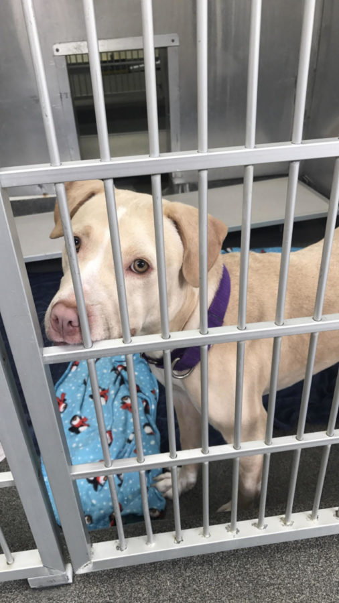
**Question:** distance from camera to point 110,380, in inches?
**Answer:** 42.9 in

**Question:** Work out how far the horizontal metal bar near 114,44 is from the camera's viewpoint. Give it in inches.
**Answer:** 56.1 in

**Question:** Please report the distance between the lens and point 214,234. Give it in inches.
**Answer:** 24.3 in

